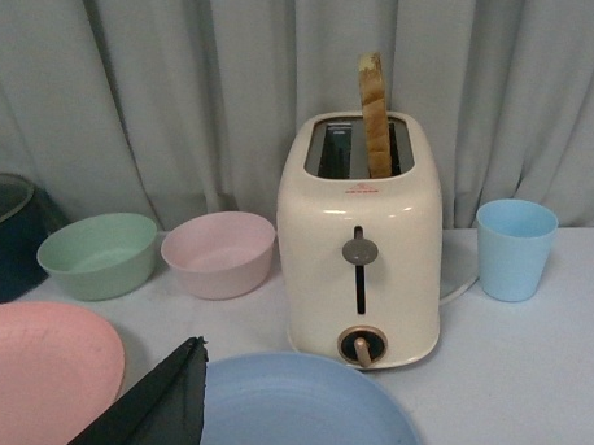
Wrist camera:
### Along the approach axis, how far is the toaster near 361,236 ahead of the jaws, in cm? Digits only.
23.0

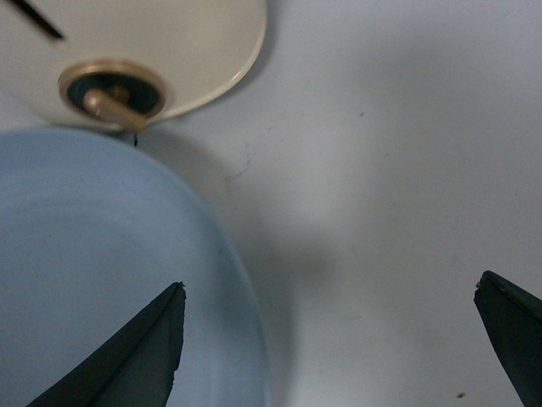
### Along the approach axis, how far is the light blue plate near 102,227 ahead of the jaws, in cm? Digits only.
7.8

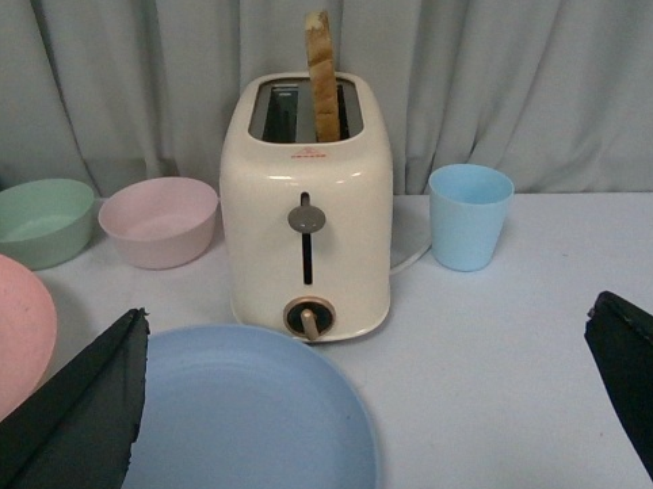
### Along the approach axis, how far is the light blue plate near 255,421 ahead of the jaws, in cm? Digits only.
16.5

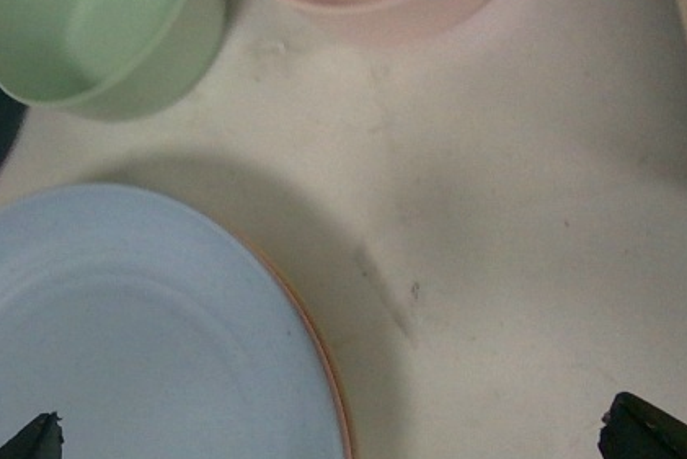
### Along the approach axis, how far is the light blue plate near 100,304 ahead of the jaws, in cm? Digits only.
15.7

